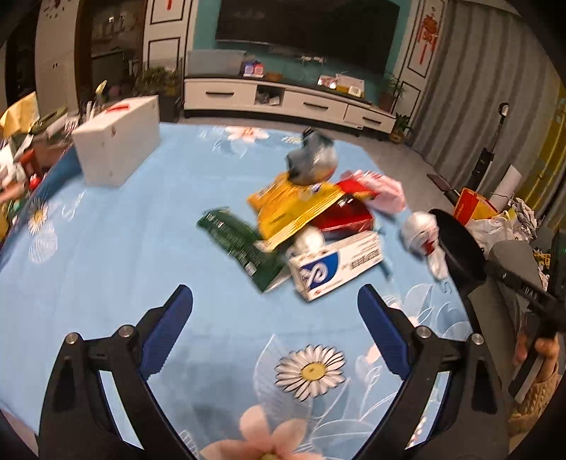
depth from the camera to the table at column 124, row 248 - 24 cm.
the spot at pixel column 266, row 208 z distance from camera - 25 cm.
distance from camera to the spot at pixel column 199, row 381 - 16 cm.
